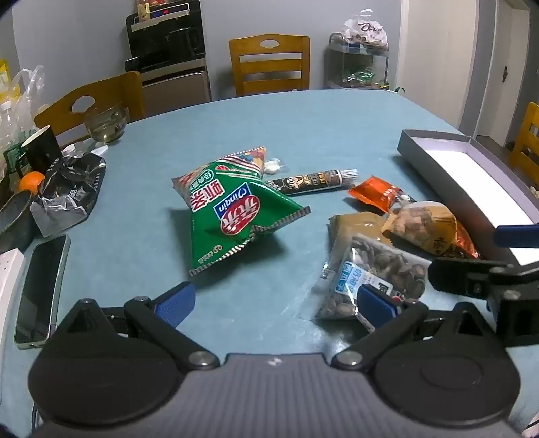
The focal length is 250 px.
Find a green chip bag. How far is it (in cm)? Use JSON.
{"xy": [229, 199], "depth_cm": 22.2}
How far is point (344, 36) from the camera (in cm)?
107.6
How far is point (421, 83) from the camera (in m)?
1.631
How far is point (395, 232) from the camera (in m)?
0.241
